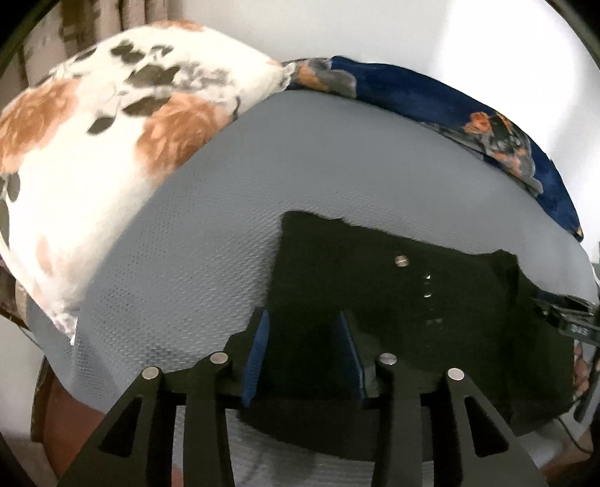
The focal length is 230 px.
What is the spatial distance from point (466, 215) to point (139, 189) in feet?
1.515

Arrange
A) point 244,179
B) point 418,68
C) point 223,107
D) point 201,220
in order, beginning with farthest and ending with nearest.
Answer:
1. point 418,68
2. point 223,107
3. point 244,179
4. point 201,220

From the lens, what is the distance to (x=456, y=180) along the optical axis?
0.335 metres

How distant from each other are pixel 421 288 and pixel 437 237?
4.49 inches

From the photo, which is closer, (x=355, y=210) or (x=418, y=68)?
(x=355, y=210)

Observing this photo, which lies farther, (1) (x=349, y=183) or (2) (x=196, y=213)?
(1) (x=349, y=183)

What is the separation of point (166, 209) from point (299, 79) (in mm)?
420

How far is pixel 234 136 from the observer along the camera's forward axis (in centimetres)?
33.2

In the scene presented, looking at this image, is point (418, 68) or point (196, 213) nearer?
point (196, 213)

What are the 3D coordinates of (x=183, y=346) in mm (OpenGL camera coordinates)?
(-101, -88, -170)

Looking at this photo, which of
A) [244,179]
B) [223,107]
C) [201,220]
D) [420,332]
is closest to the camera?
[420,332]

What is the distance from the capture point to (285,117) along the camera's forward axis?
1.227ft

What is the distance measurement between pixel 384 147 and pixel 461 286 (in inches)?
10.20

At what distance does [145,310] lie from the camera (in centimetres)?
18.2

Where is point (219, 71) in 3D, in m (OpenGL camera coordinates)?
(-0.150, 0.321, -0.330)

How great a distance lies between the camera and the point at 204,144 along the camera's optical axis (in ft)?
1.042

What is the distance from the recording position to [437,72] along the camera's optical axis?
14.81 inches

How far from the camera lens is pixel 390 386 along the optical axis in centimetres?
6.3

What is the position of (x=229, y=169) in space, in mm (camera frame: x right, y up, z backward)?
(-93, 99, -290)

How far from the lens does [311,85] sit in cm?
44.5

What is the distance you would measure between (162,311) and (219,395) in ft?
0.533

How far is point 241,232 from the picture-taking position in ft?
0.786

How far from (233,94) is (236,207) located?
245mm
